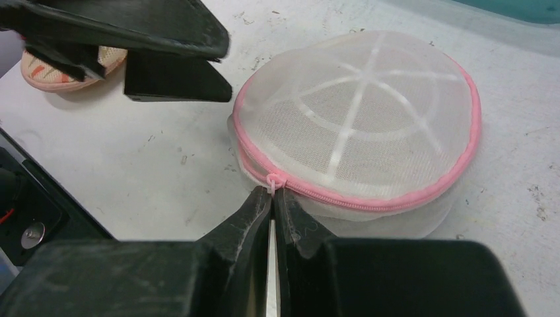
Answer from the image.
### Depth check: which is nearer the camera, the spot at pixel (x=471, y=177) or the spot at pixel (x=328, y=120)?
the spot at pixel (x=328, y=120)

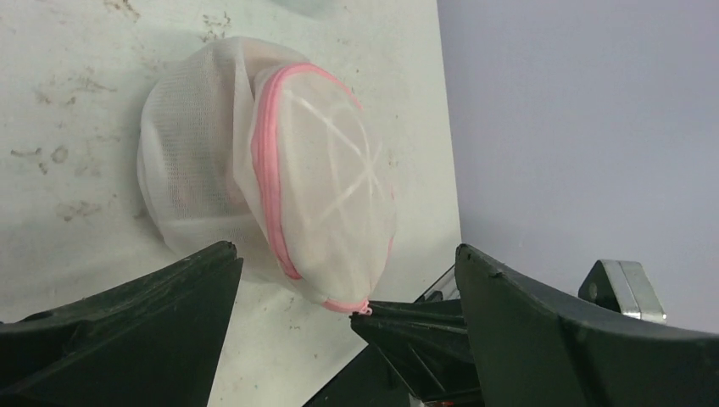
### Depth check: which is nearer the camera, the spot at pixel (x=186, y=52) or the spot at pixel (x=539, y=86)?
the spot at pixel (x=186, y=52)

